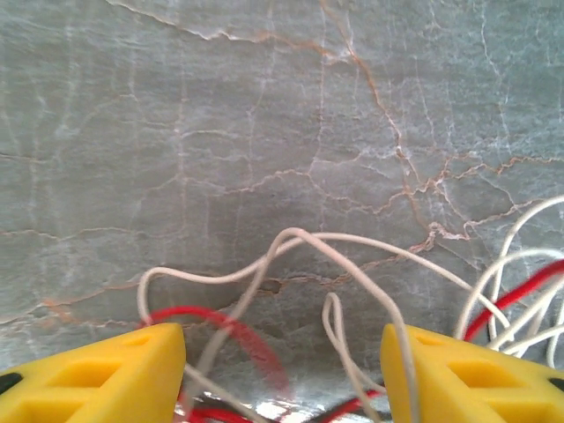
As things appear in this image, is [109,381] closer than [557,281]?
Yes

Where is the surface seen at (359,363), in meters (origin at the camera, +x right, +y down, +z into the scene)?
(0.027, 0.049, 0.112)

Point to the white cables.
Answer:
(352,264)

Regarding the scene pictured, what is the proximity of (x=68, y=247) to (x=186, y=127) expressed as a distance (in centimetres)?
5.3

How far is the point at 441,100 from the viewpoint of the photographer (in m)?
0.116

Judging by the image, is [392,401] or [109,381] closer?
[109,381]

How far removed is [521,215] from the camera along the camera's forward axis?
0.117 m

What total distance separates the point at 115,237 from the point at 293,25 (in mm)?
89

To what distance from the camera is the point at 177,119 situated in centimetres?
11.0

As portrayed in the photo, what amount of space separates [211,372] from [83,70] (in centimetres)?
10.4

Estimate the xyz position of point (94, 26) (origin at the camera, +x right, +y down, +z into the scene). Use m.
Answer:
(-0.058, -0.059, 0.110)

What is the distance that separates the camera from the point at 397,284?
0.373 feet

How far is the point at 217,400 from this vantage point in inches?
4.29

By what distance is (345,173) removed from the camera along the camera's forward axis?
113mm

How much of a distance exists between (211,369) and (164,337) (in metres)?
0.034

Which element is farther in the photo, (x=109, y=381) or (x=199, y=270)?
(x=199, y=270)

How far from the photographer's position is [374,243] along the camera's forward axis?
0.113 meters

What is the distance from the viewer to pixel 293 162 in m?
0.112
